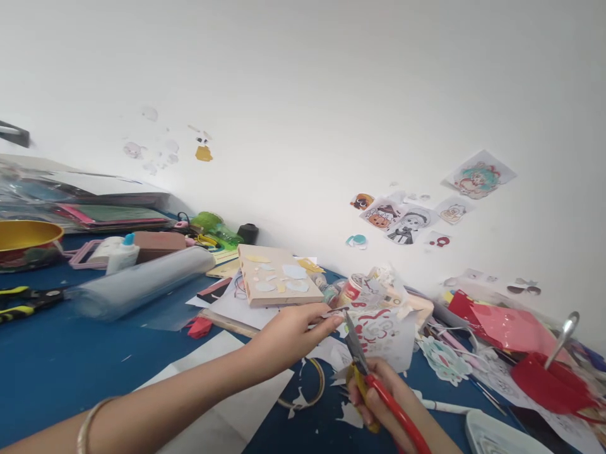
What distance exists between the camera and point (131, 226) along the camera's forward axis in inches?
23.62

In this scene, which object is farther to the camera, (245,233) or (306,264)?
(245,233)

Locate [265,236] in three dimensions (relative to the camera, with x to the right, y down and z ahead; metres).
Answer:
(-0.130, 0.049, 0.763)

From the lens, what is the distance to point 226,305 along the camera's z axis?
354 millimetres

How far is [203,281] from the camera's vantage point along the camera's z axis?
1.551 feet

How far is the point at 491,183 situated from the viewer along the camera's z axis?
48.8 cm

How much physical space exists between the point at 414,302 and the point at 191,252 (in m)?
0.553

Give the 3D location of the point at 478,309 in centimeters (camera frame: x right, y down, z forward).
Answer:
(52.8, 33.1, 53.9)

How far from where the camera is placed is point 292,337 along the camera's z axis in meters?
0.209

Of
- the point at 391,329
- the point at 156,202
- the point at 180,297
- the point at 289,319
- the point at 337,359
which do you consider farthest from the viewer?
the point at 156,202

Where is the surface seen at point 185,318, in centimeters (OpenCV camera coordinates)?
(-18.5, 19.7, 35.7)

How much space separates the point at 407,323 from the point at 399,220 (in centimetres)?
41.4

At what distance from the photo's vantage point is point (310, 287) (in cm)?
40.9

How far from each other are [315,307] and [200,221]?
1.953 feet

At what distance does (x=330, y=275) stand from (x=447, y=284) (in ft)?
1.246

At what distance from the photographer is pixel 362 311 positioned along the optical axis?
0.243 meters

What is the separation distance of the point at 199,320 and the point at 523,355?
755mm

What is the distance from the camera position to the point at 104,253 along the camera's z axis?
0.458 metres

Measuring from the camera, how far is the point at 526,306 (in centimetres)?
54.3

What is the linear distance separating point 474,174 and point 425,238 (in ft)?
0.877

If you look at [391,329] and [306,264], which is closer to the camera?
[391,329]

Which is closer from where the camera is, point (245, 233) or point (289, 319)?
point (289, 319)

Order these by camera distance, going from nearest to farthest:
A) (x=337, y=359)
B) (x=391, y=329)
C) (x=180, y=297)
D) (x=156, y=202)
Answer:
(x=391, y=329) < (x=337, y=359) < (x=180, y=297) < (x=156, y=202)
